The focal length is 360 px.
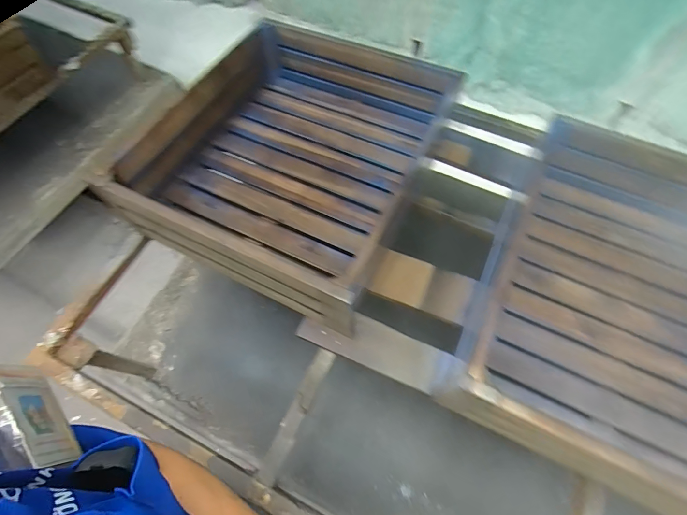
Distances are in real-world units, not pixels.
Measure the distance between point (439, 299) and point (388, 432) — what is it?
0.401 m

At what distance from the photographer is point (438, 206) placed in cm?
79.2

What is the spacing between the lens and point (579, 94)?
1.656m

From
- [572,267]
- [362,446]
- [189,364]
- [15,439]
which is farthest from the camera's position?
[189,364]

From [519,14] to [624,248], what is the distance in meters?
1.344

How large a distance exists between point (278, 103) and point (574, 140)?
649 millimetres

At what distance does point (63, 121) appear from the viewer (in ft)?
3.772

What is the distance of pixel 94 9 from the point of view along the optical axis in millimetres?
1110

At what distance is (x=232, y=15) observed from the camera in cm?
220.3

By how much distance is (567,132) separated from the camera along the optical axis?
2.182ft

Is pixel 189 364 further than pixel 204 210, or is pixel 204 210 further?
pixel 189 364

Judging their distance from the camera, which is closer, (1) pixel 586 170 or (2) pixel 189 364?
(1) pixel 586 170

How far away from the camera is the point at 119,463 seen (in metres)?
0.271

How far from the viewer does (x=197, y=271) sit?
1.076 m

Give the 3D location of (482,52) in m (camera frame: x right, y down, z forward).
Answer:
(0.661, -0.973, 1.696)

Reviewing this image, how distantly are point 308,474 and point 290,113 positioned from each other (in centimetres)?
87.3

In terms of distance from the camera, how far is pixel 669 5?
1303 mm

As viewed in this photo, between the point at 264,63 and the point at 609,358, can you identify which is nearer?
the point at 609,358

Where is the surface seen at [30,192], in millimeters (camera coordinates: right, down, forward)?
(-955, -198, 1088)

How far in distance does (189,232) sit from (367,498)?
71.0 centimetres

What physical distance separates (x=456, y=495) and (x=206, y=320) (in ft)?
2.535

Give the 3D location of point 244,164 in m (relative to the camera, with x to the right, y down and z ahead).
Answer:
(-0.221, -0.207, 0.796)

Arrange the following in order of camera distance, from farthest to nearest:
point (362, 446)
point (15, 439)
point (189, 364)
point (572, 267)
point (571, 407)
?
point (189, 364), point (362, 446), point (572, 267), point (571, 407), point (15, 439)
